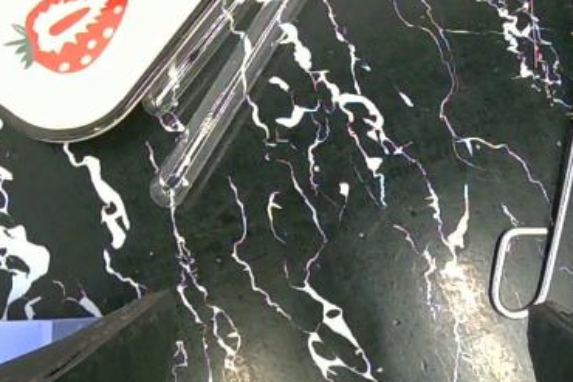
> How much more forward travel do the fingers need to be level with the white strawberry-patterned tray at pixel (56, 45) in cm? Use a full sentence.
Depth-wise, along the approach, the white strawberry-patterned tray at pixel (56, 45) lies in front of the fingers by 20.4 cm.
> Determine if the white strawberry-patterned tray at pixel (56, 45) is positioned left of the end effector.
yes
